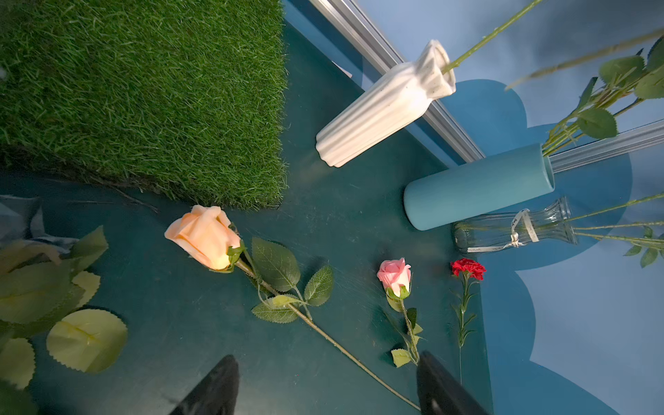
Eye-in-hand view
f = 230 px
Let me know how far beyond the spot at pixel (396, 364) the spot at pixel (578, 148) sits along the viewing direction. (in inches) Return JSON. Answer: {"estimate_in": 8.3}
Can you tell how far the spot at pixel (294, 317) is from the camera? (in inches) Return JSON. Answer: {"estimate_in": 10.4}
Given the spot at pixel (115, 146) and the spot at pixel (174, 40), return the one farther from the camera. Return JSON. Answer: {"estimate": "spot at pixel (174, 40)"}
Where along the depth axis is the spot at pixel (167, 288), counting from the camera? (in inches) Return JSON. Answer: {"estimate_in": 7.8}
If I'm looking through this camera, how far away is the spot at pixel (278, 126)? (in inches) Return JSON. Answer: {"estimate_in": 11.3}
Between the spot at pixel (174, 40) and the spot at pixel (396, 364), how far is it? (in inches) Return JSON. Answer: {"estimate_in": 18.6}
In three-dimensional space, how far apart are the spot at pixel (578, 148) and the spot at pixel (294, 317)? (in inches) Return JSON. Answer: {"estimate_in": 30.5}
